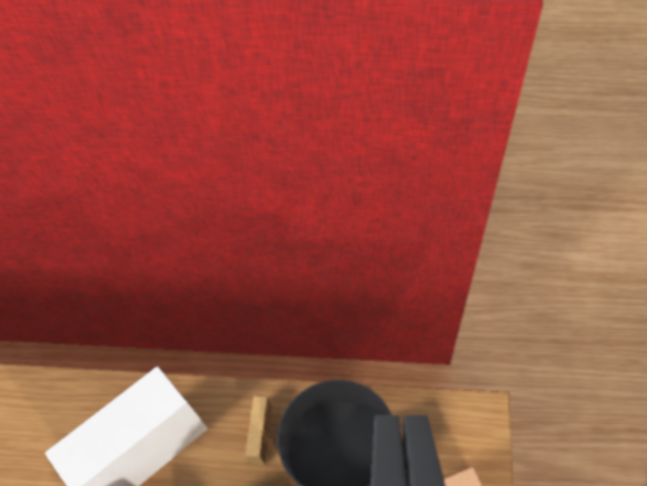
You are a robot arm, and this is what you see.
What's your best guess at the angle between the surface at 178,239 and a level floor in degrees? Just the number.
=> 90
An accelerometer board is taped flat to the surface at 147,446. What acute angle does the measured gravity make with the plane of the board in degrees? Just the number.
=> 0
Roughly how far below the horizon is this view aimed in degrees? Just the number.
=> 57
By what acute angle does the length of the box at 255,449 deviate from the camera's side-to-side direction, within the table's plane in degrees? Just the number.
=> 85
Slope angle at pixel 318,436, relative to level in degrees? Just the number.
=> 0
